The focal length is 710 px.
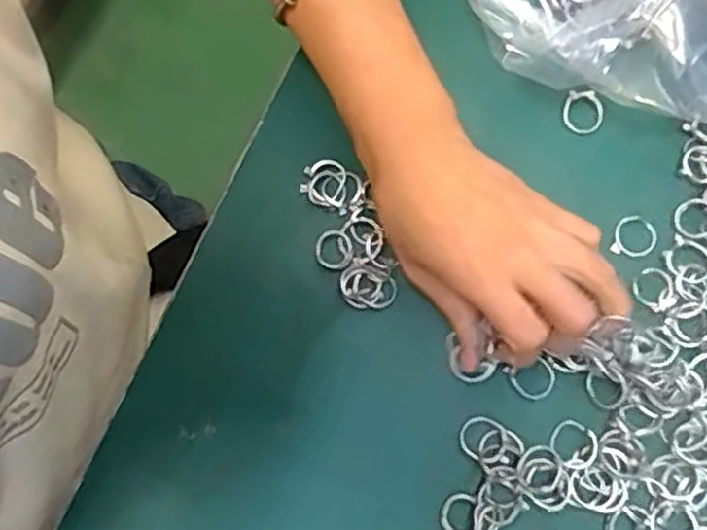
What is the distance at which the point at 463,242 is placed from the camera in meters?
0.32

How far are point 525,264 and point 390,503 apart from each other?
132 millimetres

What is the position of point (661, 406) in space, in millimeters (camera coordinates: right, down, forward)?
(147, 67, 351)

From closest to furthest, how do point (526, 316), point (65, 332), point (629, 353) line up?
point (65, 332)
point (526, 316)
point (629, 353)

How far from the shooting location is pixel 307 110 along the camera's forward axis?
1.247ft

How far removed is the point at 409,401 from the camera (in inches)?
14.33

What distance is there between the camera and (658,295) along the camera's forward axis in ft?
1.22

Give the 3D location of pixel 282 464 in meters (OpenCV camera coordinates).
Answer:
(-0.035, 0.097, 0.352)

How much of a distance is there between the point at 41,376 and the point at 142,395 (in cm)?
9.7

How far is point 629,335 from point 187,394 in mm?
216

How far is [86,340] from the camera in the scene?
298 millimetres

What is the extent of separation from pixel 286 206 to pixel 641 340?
0.19m

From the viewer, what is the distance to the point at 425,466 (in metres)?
0.35

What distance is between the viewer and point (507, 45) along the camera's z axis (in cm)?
38.0

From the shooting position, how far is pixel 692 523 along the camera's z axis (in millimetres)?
345

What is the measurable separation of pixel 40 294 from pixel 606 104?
310 mm

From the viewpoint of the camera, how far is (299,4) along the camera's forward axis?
1.094 feet

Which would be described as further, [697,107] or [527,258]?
[697,107]

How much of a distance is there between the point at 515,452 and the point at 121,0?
115.2 centimetres

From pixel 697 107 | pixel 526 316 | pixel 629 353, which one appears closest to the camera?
pixel 526 316

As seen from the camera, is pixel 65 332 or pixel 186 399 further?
pixel 186 399

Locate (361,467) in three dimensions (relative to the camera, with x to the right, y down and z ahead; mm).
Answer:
(3, 98, 354)

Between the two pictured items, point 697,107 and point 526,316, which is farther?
point 697,107
